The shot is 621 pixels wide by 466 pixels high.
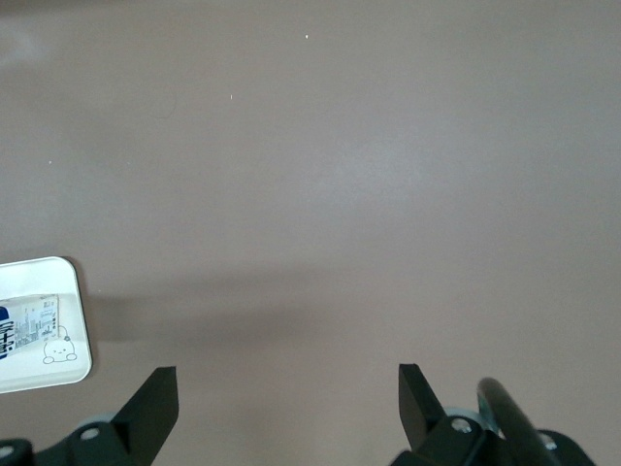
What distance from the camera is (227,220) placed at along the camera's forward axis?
24.65 inches

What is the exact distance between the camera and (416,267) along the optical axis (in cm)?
62.3

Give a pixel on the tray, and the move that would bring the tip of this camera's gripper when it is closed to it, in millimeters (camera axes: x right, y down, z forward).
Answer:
(38, 277), offset (-457, 13, 470)

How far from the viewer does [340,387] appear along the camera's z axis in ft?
2.097

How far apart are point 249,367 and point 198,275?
7.10 inches

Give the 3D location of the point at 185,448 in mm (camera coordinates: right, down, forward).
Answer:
(-223, 375, 653)

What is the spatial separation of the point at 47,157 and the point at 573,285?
0.908m

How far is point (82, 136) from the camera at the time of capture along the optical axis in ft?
2.045

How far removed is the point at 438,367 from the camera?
2.076ft

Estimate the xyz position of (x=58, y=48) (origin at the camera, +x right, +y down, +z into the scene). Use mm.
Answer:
(-420, -308, 615)

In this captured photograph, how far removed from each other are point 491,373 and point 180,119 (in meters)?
0.671

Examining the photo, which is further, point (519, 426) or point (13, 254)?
point (13, 254)

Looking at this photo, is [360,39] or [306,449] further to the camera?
[306,449]

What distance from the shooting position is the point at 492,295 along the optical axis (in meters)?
0.622

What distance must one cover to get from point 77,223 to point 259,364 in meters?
0.392

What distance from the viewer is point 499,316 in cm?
62.4

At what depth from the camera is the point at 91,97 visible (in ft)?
2.030
